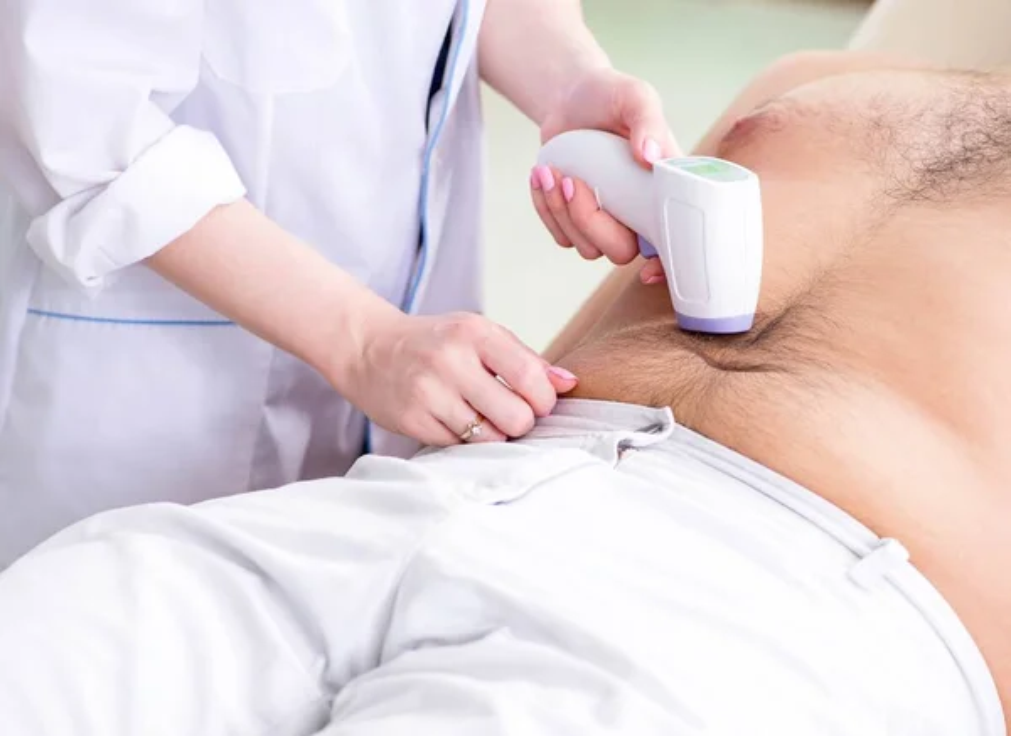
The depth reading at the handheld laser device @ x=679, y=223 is 41.8 inches.
